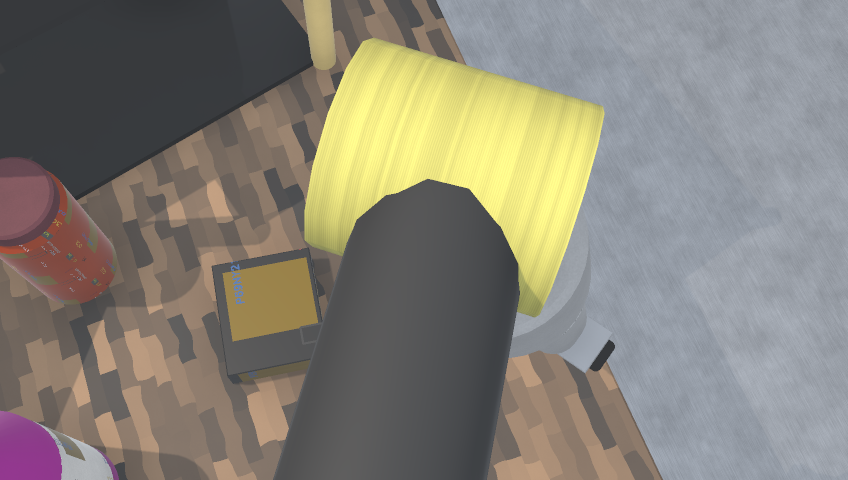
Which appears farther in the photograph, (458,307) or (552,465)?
(552,465)

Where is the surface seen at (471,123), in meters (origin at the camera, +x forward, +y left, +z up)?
(0.229, -0.012, 0.030)

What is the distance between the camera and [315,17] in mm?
671

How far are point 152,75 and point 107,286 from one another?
0.597ft

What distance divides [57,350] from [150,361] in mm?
69

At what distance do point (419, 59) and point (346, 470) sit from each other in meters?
0.114

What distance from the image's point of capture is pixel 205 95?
2.366ft

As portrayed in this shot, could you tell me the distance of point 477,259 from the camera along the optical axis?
0.219 m

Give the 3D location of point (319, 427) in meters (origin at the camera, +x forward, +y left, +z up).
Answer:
(0.195, 0.023, -0.041)

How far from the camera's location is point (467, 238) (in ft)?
0.722

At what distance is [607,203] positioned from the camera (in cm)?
147.0

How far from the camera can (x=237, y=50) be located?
2.419ft

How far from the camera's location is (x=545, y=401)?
651mm

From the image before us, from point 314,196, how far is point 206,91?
0.522 meters

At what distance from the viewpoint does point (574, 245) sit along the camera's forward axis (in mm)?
317

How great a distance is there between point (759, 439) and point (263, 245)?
3.149 ft

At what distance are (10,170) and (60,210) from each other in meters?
0.038

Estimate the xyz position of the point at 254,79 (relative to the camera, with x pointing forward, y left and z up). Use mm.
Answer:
(728, 139, 132)

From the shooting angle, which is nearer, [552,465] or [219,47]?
[552,465]

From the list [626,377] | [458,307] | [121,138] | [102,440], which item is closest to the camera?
[458,307]

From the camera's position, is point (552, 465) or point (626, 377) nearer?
point (552, 465)

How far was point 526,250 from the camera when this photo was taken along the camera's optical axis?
0.229 metres

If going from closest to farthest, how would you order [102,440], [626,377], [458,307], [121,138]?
[458,307]
[102,440]
[121,138]
[626,377]
